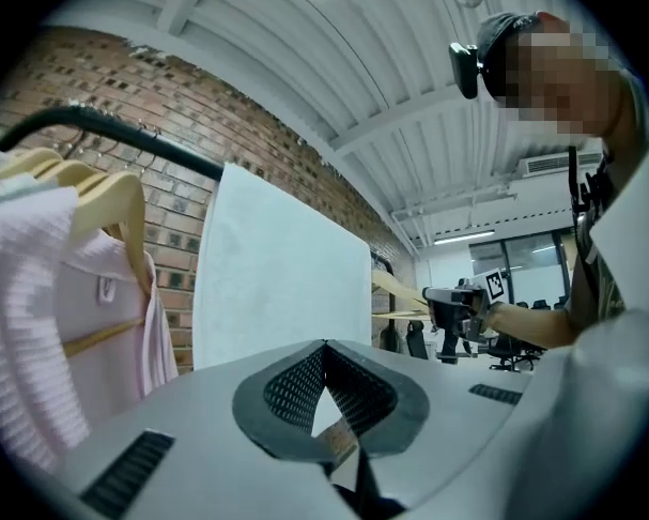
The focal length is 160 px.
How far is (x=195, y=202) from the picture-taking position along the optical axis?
463 mm

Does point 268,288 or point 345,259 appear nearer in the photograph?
point 268,288

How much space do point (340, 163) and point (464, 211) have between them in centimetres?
270.3

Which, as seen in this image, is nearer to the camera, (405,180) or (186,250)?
(186,250)

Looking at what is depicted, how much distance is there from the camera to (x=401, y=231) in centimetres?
279.8

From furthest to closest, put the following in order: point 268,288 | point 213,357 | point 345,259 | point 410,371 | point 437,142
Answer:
point 437,142
point 345,259
point 268,288
point 213,357
point 410,371

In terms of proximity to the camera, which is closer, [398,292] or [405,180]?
[398,292]

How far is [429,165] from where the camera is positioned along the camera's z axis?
164.2 centimetres

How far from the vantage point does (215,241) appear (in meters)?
0.153

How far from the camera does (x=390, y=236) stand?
2.323m

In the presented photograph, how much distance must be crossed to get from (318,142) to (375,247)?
118.1cm

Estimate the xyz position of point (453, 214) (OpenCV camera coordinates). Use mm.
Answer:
(2516, -891, 2606)

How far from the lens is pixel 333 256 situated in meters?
0.323

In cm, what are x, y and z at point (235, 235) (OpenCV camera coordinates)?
(-10.3, -2.8, 17.2)

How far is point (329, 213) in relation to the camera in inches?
43.73

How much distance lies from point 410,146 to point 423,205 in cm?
95.5

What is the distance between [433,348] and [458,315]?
2.276 m

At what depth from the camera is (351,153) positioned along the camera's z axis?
63.34 inches

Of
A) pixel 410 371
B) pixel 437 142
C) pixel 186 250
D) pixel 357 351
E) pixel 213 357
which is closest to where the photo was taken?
pixel 410 371

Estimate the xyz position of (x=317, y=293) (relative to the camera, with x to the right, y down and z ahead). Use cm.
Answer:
(-1.3, 5.8, 27.3)

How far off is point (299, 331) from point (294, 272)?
0.092m

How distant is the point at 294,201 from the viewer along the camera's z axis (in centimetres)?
25.8

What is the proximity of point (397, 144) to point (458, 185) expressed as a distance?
125.6 cm
